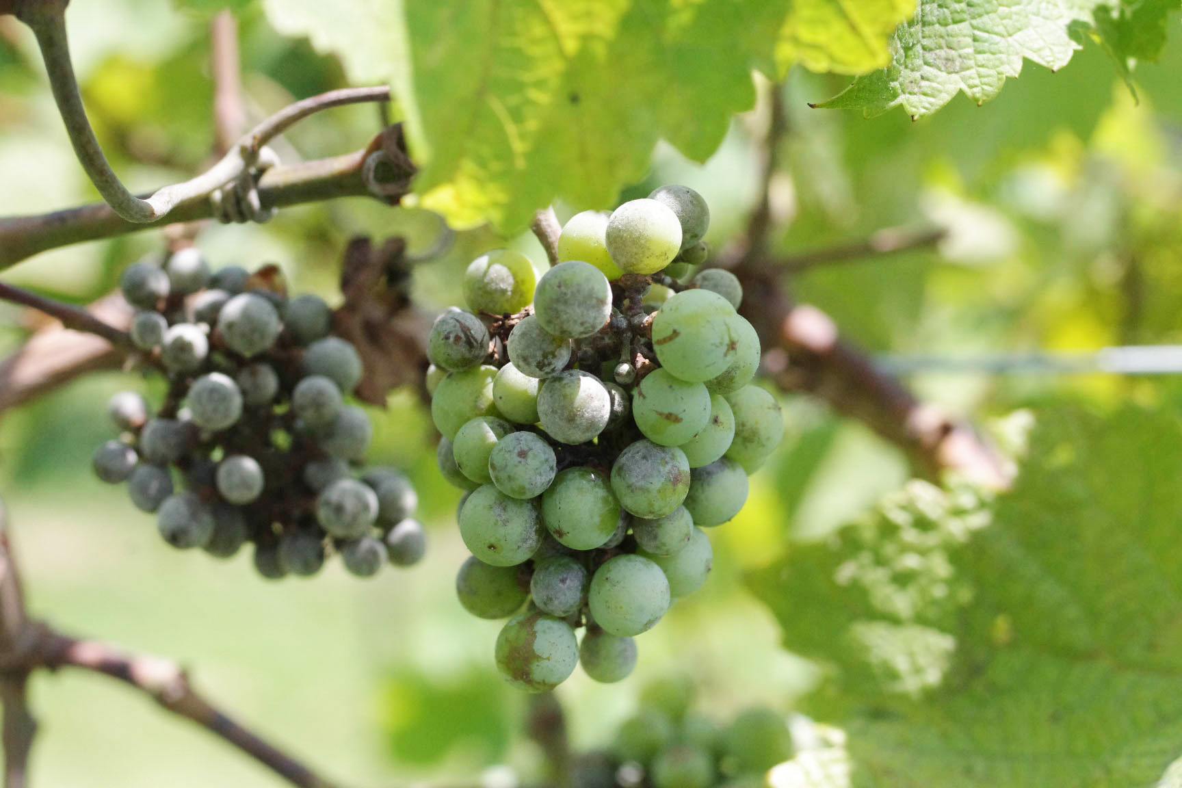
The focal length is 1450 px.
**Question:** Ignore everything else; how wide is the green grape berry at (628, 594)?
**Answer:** ~0.5 inches

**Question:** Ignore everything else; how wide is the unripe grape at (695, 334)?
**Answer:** ~0.6 inches

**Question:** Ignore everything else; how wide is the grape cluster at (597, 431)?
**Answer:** ~2.2 inches

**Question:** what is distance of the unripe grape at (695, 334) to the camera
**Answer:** ~8.8 inches

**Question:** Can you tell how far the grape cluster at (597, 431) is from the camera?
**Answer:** ~9.0 inches

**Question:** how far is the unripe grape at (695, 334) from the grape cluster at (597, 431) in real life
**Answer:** ~0.9 inches

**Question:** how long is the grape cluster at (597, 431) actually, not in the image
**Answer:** ~3.2 inches

